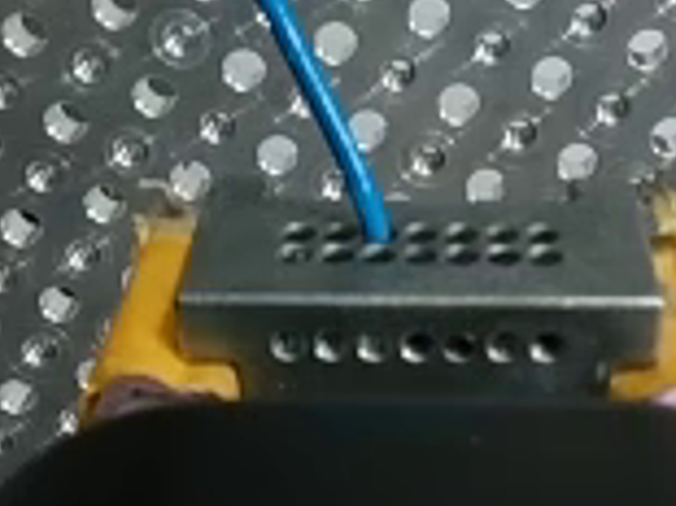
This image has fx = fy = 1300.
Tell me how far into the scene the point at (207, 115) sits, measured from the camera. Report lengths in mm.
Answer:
approx. 275 mm
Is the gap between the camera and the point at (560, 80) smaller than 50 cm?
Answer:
yes
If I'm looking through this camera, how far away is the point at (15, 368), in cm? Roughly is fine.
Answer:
approx. 31 cm
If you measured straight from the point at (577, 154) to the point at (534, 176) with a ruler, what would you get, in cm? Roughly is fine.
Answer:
approx. 1 cm
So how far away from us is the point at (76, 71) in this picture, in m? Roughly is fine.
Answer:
approx. 0.27 m
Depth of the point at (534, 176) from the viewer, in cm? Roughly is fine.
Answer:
approx. 28 cm
